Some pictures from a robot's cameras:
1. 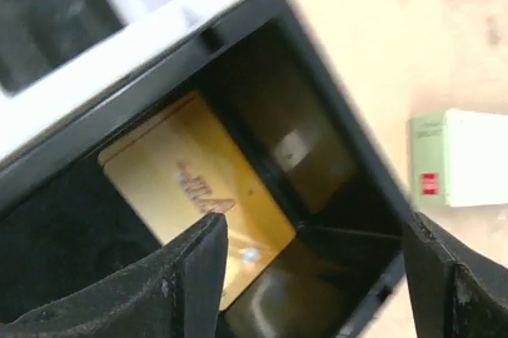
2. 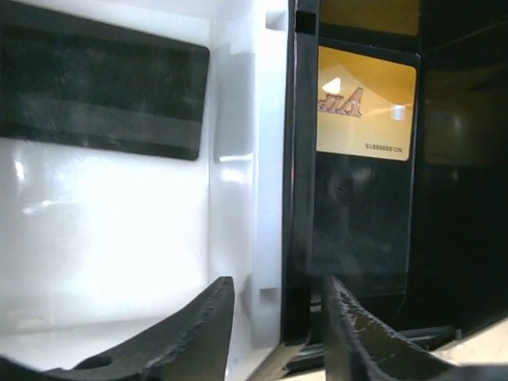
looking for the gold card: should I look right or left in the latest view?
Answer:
right
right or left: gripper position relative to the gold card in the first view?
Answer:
right
